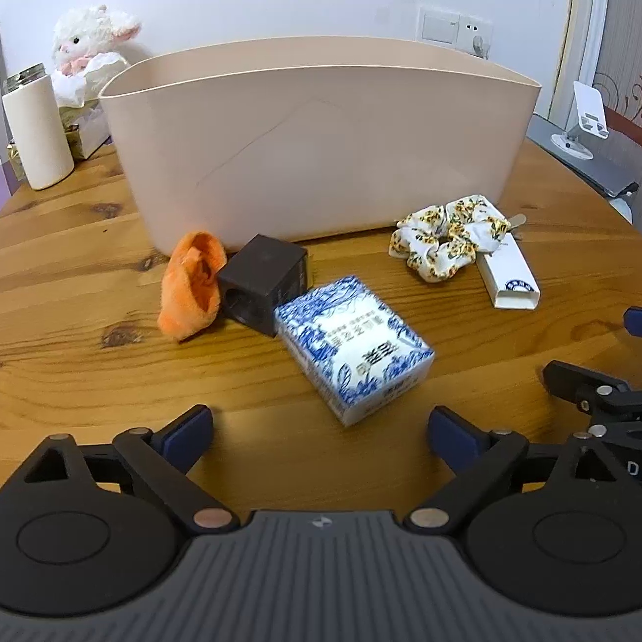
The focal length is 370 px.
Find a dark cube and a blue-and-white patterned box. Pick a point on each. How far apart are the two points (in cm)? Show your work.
Dark cube: at (265, 275), depth ≈ 17.2 cm
Blue-and-white patterned box: at (352, 346), depth ≈ 15.6 cm
Difference across the image ≈ 5.1 cm
Depth difference = 17.2 - 15.6 = 1.6 cm
Straight-line distance = √(difference across the image² + depth difference²) = √(5.1² + 1.6²) = 5.3 cm
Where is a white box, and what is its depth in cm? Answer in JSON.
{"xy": [512, 286], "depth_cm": 19.4}
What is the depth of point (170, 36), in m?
0.440
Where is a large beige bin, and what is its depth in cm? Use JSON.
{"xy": [290, 139], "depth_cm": 16.7}
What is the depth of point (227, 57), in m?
0.267
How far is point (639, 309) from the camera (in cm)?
16.1
